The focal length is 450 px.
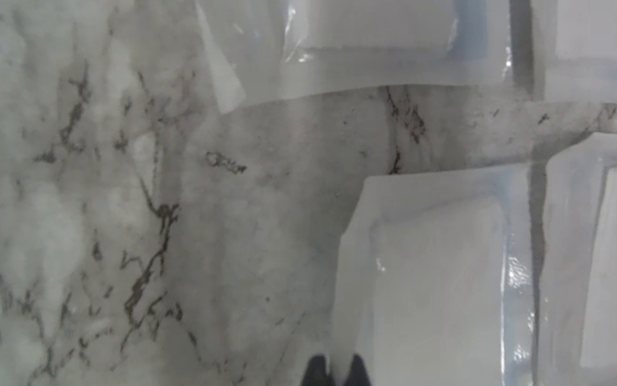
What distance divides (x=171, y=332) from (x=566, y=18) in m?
0.150

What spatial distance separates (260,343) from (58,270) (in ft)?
0.178

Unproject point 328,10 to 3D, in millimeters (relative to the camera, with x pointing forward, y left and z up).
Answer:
(115, -6, 46)

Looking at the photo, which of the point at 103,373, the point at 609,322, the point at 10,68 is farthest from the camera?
the point at 609,322

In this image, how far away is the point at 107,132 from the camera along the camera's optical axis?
105 millimetres

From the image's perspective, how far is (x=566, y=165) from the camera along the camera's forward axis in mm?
157

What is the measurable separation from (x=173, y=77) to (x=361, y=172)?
0.057m

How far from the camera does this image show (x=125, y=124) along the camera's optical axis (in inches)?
4.16

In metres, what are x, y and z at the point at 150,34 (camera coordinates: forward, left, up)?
(0.103, 0.037, 0.035)

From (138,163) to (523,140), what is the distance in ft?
0.398

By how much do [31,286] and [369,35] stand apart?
0.100m

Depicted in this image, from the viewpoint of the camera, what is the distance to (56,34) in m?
0.096

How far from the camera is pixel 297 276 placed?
131mm

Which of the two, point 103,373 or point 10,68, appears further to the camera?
point 103,373

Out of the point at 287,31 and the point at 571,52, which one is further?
the point at 571,52

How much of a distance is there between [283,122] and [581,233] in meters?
0.121

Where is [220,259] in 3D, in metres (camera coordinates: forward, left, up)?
(0.122, 0.022, -0.015)

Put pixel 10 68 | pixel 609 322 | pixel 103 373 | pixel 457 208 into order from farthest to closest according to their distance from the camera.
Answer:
pixel 609 322, pixel 457 208, pixel 103 373, pixel 10 68

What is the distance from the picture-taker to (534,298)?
0.532 ft

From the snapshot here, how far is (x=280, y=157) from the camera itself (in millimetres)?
121

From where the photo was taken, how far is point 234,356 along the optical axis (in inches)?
5.09

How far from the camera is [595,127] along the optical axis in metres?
0.160

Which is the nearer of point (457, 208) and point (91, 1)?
point (91, 1)
